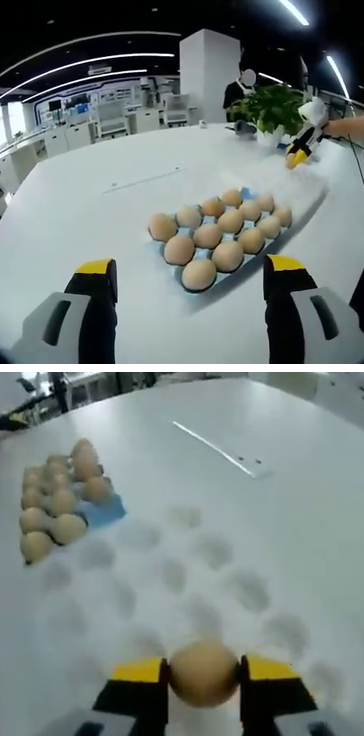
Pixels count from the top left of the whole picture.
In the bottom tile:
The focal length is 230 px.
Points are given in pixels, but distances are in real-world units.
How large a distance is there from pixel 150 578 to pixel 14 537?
25.7 cm

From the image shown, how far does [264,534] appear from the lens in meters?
0.27

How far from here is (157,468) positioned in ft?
1.21

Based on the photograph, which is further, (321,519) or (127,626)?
(321,519)

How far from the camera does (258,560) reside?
239mm

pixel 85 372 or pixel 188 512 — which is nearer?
pixel 188 512

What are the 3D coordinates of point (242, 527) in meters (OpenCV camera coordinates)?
(0.071, -0.032, 0.267)

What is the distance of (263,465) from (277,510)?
0.11 metres

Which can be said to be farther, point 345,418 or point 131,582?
point 345,418

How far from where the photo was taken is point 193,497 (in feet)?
1.03

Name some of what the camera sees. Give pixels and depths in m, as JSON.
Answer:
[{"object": "egg tray", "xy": [108, 511], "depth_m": 0.265}]

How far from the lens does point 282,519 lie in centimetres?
28.0

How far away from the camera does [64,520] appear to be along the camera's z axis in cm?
23.1

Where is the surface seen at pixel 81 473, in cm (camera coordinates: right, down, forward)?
(-14.5, -11.2, 29.4)

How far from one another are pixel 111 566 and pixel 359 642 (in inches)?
10.30

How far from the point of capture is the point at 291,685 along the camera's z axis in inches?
2.84

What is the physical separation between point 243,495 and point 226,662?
26.0 centimetres

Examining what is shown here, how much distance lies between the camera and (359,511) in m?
0.28
